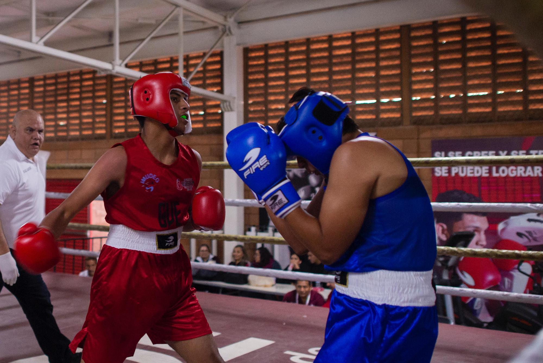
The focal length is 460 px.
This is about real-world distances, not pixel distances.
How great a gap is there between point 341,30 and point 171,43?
2.96 m

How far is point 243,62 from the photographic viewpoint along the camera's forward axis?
7.40 metres

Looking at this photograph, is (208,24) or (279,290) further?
(208,24)

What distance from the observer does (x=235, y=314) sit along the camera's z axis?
2.76 meters

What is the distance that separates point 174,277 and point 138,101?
0.64m

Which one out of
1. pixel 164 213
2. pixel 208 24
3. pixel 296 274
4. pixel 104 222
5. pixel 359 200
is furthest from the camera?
pixel 104 222

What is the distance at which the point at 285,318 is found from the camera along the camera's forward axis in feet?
8.64

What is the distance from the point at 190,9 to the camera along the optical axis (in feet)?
21.2

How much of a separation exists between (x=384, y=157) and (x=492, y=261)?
5.11 m

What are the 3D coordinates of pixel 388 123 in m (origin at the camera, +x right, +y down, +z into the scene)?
(1.62, -0.81, 6.41)

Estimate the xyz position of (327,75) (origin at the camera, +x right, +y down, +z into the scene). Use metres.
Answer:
(0.81, -1.54, 6.77)

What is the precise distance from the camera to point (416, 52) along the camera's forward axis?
20.4ft

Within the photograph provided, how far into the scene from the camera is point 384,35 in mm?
6375

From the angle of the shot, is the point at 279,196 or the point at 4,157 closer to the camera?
the point at 279,196

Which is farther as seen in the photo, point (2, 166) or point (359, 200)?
point (2, 166)

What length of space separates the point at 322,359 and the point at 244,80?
660 centimetres

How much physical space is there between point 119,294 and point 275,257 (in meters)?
5.24

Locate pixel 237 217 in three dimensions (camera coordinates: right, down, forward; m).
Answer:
(-0.53, 0.57, 7.25)

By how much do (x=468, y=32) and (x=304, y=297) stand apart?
3.93 metres

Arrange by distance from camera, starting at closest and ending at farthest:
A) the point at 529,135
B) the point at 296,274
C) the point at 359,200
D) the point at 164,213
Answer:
1. the point at 359,200
2. the point at 164,213
3. the point at 296,274
4. the point at 529,135

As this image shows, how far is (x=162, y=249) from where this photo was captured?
5.33 ft

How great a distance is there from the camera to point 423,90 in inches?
245

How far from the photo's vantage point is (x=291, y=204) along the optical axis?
1.10 meters
